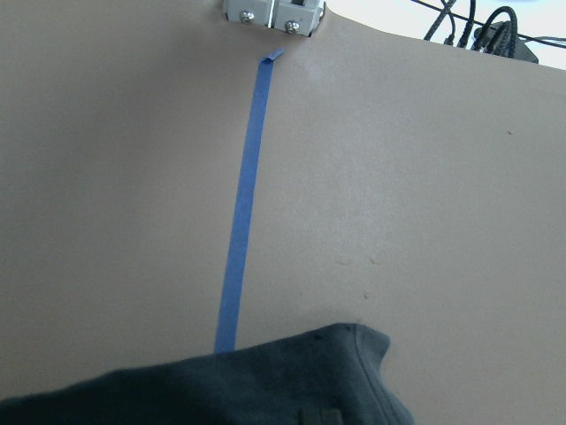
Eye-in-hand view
Given the spot at pixel (87, 296) and the spot at pixel (93, 21), return the one closer to the camera.
The spot at pixel (87, 296)
Given the spot at pixel (352, 125) and the spot at pixel (21, 188), return the one closer to the camera.
The spot at pixel (21, 188)
Given the spot at pixel (137, 409) and the spot at pixel (429, 235), return the one closer to the camera.
The spot at pixel (137, 409)
how far is it the spot at pixel (352, 125) to the spot at pixel (137, 409)
21.1 cm
how far the spot at pixel (429, 235) from the spot at pixel (93, 21)
26.6 cm
Tell me how far into the scene the spot at pixel (335, 336) sits, measured from the camera.
21.1 cm
In three-dimensional space, how far apart are the spot at pixel (335, 336) and the spot at pixel (87, 296)?
12.7 cm
